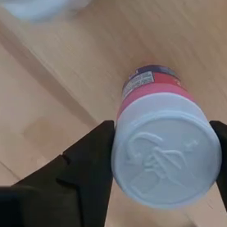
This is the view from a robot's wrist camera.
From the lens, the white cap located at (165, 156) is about 9 centimetres away.
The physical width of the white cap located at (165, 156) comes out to 4 centimetres.
